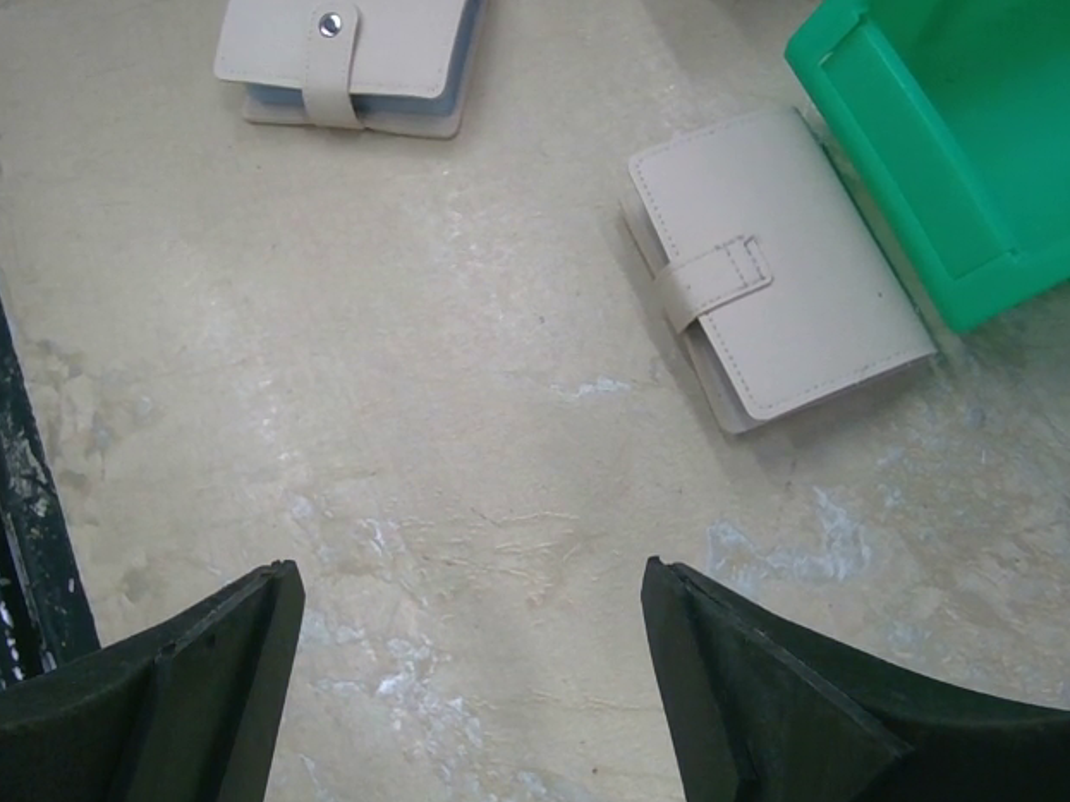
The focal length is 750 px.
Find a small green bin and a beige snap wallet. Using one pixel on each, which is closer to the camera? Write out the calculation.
Small green bin: pixel (1007, 100), depth ≈ 27.6 cm
Beige snap wallet: pixel (785, 301), depth ≈ 24.9 cm
Depths: 24.9 < 27.6
Closer to the camera: beige snap wallet
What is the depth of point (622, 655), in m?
0.269
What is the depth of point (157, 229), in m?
0.342
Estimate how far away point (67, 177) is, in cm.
35.9
